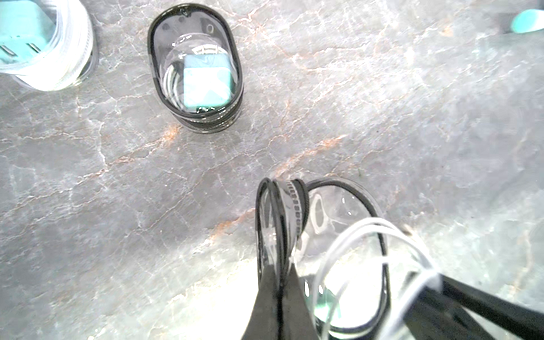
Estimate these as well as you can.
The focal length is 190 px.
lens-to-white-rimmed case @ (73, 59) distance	6.7in
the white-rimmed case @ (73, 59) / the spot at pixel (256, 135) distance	6.8in
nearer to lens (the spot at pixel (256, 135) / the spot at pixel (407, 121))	the spot at pixel (256, 135)
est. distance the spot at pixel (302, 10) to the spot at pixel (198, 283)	12.0in
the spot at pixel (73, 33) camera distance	6.6in
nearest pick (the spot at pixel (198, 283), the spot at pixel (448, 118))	the spot at pixel (198, 283)
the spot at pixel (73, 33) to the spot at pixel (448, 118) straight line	16.2in
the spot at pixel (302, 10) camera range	9.3in
